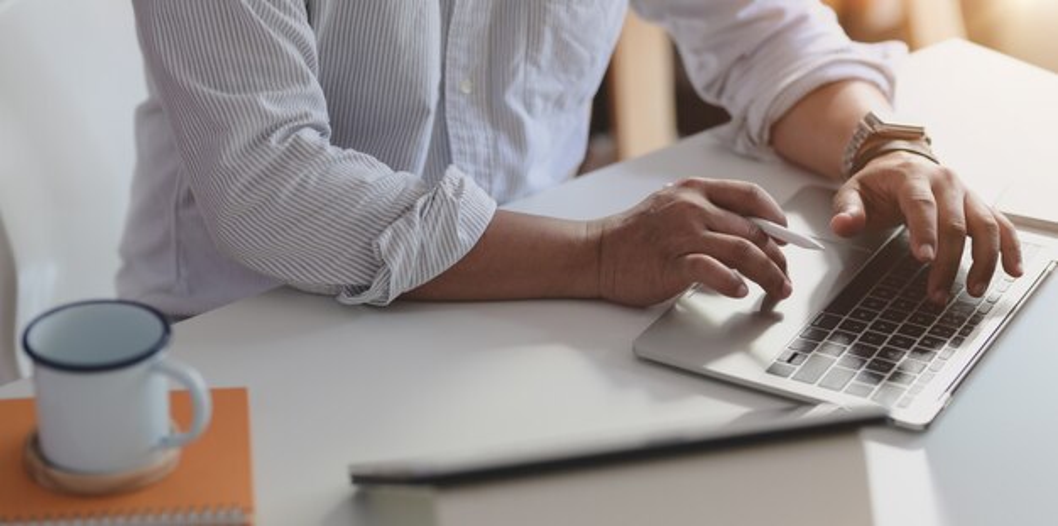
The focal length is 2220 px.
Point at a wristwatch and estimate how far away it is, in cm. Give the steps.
Pixel: (883, 142)
Edges: (845, 149), (928, 136)
Apparent size = √((928 − 845)² + (149 − 136)²) = 84 px
Real size ≈ 6.5 cm
Distance from the camera = focal length × real size / apparent size = 2220 × 6.5 / 84 = 171.8 cm
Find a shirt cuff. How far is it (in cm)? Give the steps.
Pixel: (807, 83)
Edges: (724, 141), (901, 43)
Apparent size = √((901 − 724)² + (141 − 43)²) = 202 px
Real size ≈ 16.8 cm
Distance from the camera = focal length × real size / apparent size = 2220 × 16.8 / 202 = 184.6 cm
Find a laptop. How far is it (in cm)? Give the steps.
Pixel: (847, 322)
Edges: (638, 339), (1053, 268)
Apparent size = √((1053 − 638)² + (339 − 268)²) = 421 px
Real size ≈ 28.5 cm
Distance from the camera = focal length × real size / apparent size = 2220 × 28.5 / 421 = 150.3 cm
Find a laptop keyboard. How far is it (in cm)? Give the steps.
Pixel: (889, 328)
Edges: (771, 372), (1035, 251)
Apparent size = √((1035 − 771)² + (372 − 251)²) = 290 px
Real size ≈ 19.5 cm
Distance from the camera = focal length × real size / apparent size = 2220 × 19.5 / 290 = 149.3 cm
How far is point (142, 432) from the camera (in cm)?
121.7
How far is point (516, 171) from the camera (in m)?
1.788
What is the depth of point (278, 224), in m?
1.523
